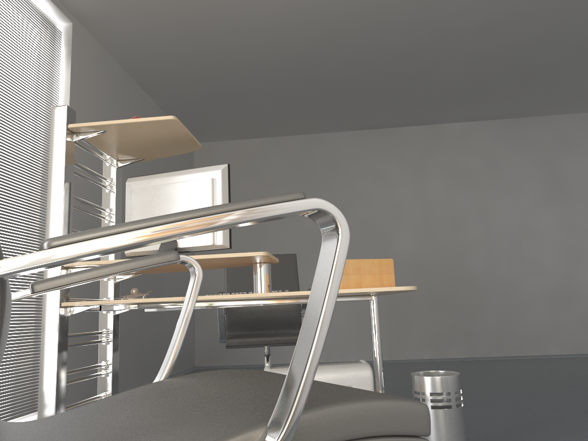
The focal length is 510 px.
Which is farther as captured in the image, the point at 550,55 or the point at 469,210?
the point at 469,210

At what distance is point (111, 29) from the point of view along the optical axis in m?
4.16

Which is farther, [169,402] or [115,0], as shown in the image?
[115,0]

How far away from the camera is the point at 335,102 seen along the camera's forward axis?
5.82 meters

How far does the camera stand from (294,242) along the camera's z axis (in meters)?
6.60

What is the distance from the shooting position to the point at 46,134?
11.9 ft

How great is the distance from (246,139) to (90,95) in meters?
2.94

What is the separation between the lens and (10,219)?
3171mm

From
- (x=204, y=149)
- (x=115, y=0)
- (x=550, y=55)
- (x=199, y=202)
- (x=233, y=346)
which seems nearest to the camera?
(x=199, y=202)

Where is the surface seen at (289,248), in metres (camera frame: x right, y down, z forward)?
(-0.06, 0.36, 6.59)

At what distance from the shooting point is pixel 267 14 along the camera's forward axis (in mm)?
4048

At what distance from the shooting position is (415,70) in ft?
16.8

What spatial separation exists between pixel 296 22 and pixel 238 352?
4.05 meters

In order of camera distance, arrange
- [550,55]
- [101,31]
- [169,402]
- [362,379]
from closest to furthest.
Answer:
[169,402] < [362,379] < [101,31] < [550,55]

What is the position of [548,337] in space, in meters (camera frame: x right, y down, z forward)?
(3.03, 1.40, 6.06)

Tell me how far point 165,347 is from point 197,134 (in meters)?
2.75

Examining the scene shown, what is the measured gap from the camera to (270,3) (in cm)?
391

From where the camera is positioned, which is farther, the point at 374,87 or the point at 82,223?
the point at 374,87

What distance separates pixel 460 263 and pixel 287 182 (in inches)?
95.2

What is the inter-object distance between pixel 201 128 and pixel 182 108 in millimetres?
668

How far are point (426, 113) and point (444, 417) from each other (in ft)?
15.8

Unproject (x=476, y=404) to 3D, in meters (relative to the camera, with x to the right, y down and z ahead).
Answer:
(1.21, 1.22, 3.38)

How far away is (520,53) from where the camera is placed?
15.9 ft
